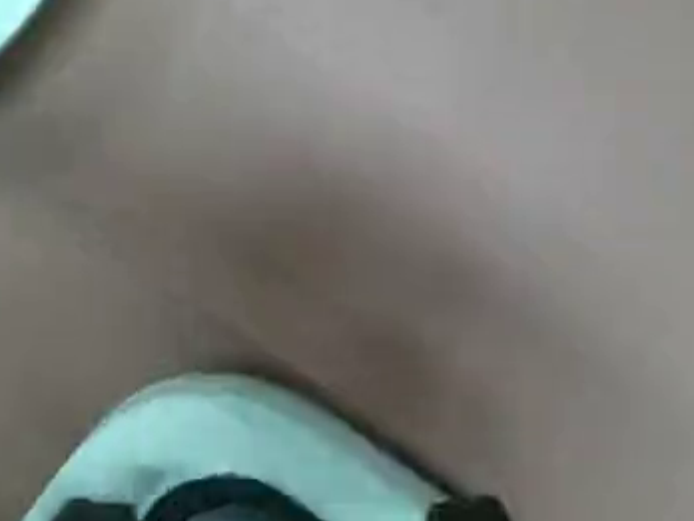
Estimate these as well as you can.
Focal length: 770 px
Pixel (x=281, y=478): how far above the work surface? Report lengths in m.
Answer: 0.065
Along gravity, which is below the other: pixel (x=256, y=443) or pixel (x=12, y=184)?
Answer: pixel (x=12, y=184)
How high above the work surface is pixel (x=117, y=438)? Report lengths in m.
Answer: 0.064
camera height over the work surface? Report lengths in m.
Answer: 0.236
